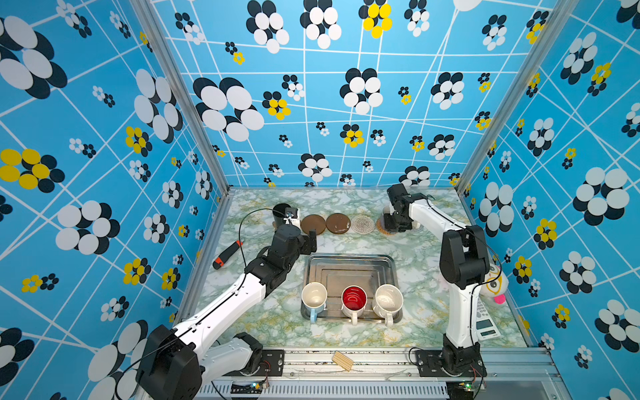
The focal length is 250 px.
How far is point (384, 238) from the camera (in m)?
1.043
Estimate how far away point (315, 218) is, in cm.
110.7
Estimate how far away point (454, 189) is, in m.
1.236
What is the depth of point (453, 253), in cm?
55.7
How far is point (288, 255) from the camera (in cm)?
61.8
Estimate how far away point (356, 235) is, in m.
1.053
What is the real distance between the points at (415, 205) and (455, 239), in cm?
18.2
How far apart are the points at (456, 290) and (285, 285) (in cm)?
57.7
